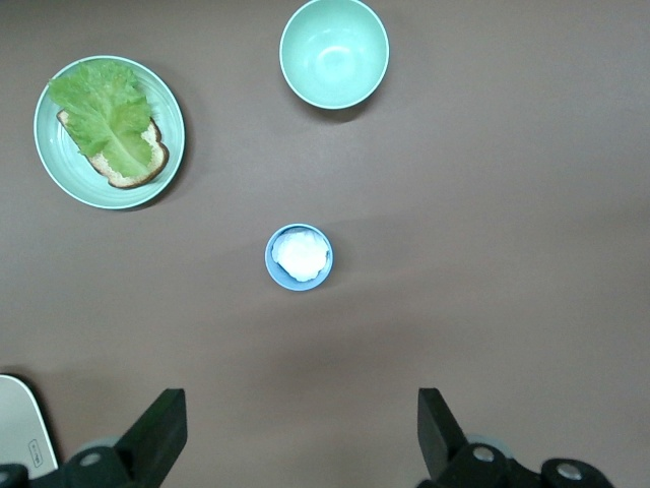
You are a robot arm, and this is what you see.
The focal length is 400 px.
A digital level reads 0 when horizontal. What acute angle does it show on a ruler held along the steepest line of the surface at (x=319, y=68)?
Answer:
10°
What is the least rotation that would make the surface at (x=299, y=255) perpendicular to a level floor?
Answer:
89°
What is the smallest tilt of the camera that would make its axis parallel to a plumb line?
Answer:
6°
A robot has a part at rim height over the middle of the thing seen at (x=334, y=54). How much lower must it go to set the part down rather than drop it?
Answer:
3.8 centimetres
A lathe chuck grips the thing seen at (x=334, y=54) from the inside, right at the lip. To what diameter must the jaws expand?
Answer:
12.8 centimetres
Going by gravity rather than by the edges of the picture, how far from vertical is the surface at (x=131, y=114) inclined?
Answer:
62°
